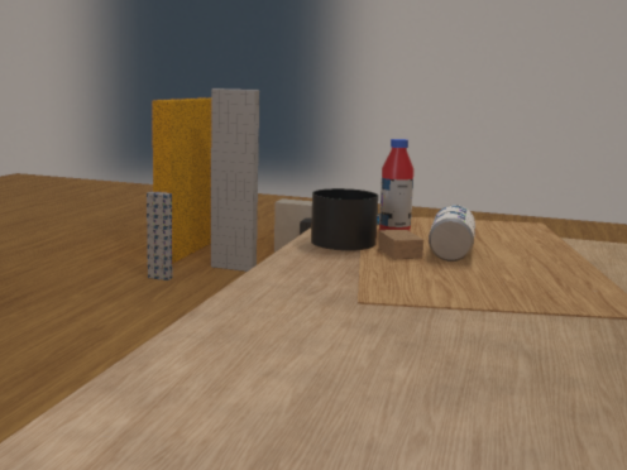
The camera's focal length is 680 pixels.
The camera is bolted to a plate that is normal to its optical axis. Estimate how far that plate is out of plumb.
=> 13 deg
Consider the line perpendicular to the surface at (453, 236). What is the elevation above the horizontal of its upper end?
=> 0 deg
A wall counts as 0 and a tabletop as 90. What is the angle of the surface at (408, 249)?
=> 0 deg
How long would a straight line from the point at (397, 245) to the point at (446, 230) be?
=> 3 inches
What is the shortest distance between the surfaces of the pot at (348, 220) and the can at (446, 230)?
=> 3 inches
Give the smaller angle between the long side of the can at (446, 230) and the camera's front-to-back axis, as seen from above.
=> 14 deg
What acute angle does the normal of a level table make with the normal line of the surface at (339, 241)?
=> 90 deg
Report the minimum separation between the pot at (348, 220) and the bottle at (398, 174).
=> 2 inches
